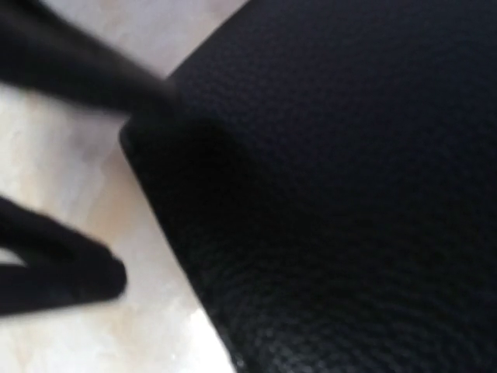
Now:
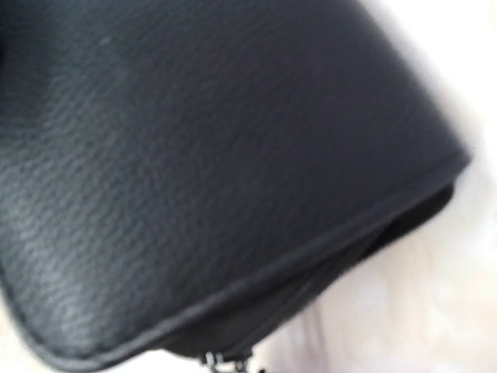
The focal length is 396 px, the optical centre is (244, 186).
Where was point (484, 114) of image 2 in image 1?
out of view
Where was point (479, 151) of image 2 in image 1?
out of view
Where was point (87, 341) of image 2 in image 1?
out of view
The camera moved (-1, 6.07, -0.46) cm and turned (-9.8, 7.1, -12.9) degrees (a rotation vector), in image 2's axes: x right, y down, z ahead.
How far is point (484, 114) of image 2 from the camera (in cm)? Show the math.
In image 1: out of view, so can't triangulate
Estimated depth ~ 9.6 cm
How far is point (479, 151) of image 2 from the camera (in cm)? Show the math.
In image 1: out of view, so can't triangulate
Estimated depth ~ 9.6 cm
